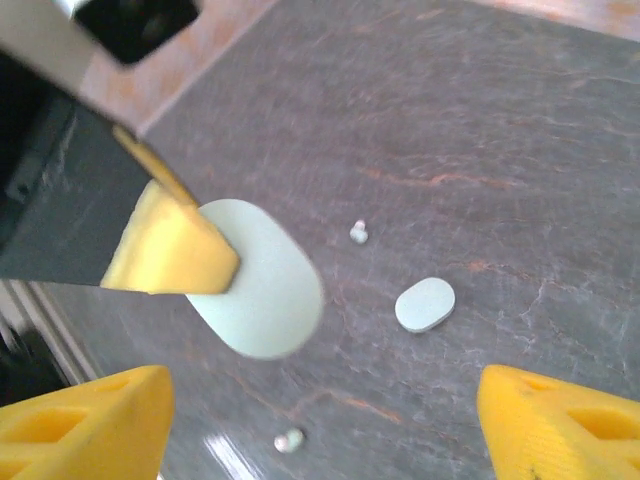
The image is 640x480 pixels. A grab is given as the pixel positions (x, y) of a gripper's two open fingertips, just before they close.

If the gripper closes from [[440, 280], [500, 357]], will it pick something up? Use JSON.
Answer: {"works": false, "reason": "slips"}

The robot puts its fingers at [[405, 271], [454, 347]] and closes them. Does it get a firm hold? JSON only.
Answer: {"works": true}

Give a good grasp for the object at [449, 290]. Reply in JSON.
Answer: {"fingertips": [[407, 283], [445, 335]]}

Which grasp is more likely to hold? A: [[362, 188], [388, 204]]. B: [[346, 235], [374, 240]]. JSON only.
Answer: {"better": "B", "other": "misses"}

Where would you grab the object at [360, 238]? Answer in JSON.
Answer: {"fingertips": [[343, 242], [376, 227]]}

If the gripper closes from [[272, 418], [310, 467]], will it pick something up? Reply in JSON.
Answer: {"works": true}

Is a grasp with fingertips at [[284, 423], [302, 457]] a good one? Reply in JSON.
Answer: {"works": true}

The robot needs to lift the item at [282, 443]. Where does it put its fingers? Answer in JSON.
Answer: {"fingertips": [[283, 425], [301, 458]]}

